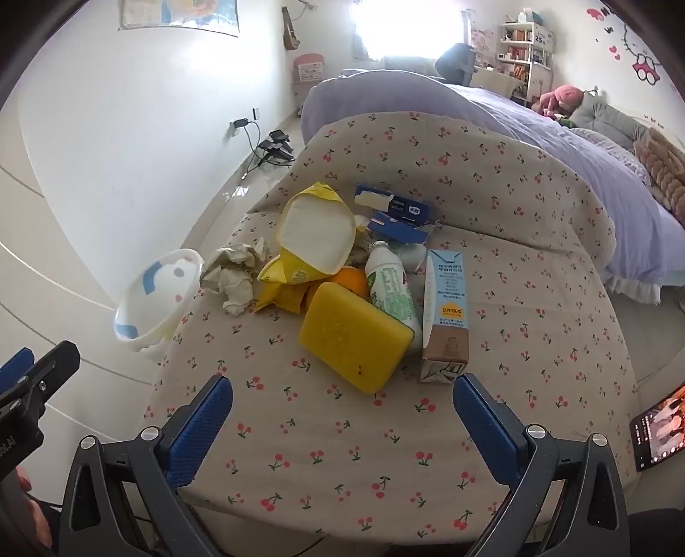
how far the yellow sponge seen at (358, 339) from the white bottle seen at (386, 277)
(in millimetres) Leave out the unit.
72

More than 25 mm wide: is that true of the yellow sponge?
yes

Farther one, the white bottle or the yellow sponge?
white bottle

